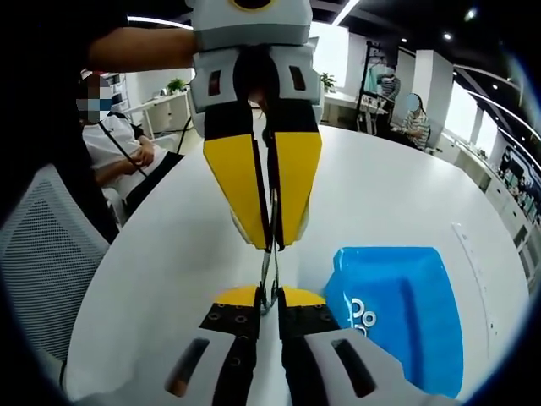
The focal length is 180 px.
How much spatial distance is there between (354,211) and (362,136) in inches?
16.84

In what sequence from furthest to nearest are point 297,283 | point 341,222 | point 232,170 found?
1. point 341,222
2. point 297,283
3. point 232,170

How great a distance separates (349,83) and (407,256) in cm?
413.7

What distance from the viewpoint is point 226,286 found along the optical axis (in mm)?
152

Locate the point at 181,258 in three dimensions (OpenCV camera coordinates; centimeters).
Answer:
(-9.7, 5.6, 17.0)

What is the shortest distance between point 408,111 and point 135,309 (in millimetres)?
2260

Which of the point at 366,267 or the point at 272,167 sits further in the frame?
the point at 366,267

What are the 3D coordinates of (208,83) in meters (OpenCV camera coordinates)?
(-0.035, -0.068, 0.077)

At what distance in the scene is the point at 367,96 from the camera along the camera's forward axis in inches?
57.37

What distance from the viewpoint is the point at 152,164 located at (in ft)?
2.189

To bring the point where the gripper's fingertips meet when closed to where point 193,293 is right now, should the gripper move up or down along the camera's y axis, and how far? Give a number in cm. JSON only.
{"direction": "down", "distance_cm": 2.0}

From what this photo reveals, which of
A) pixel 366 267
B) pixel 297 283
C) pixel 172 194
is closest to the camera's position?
pixel 366 267

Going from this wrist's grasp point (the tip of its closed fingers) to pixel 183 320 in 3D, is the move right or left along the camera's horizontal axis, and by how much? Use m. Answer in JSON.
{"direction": "left", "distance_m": 0.082}

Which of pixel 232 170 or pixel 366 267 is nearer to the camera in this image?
pixel 232 170

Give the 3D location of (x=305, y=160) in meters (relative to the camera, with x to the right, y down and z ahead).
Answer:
(0.014, -0.019, 0.071)

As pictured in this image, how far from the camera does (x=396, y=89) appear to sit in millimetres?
1144

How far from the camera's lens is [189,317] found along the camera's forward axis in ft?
0.406

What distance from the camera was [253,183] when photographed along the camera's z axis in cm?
6.8

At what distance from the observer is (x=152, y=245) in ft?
0.582

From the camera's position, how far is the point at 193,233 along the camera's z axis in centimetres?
19.7

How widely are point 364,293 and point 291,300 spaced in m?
0.103

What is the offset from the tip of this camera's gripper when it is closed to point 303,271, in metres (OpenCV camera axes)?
(0.028, 0.002, 0.043)

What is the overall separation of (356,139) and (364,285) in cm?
47.8

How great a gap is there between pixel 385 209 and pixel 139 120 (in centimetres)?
468.1

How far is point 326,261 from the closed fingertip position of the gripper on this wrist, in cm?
7.4

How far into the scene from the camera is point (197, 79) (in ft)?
0.255

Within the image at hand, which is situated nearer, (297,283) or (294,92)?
(294,92)
